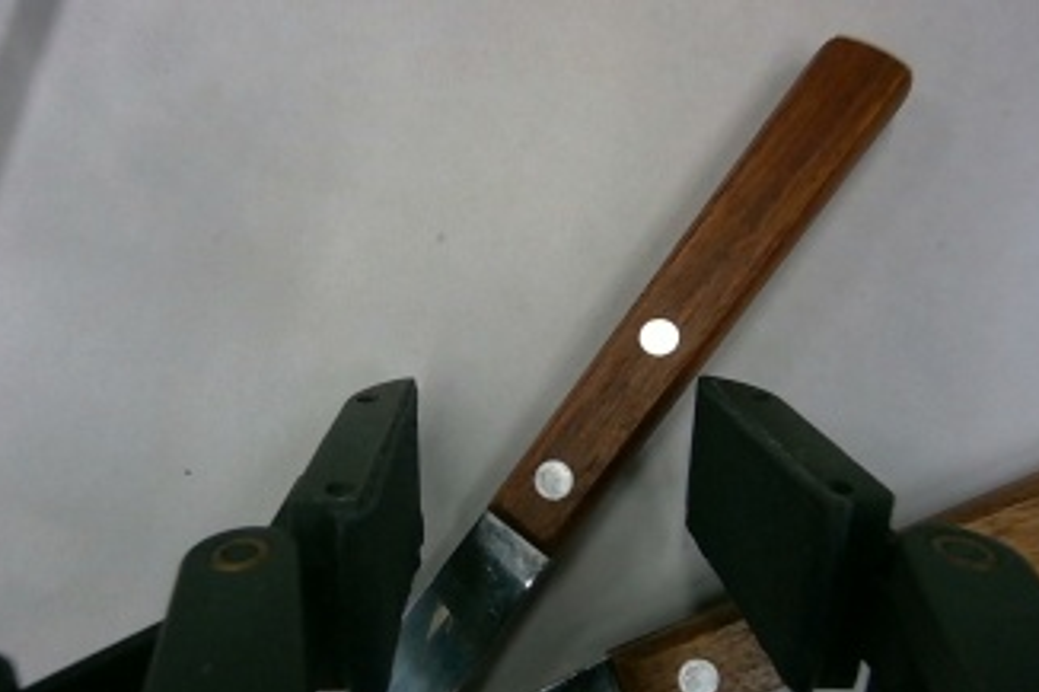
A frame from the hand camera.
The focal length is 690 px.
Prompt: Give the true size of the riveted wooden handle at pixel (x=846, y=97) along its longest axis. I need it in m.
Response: approx. 0.095 m

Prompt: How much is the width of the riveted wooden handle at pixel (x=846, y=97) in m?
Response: approx. 0.014 m

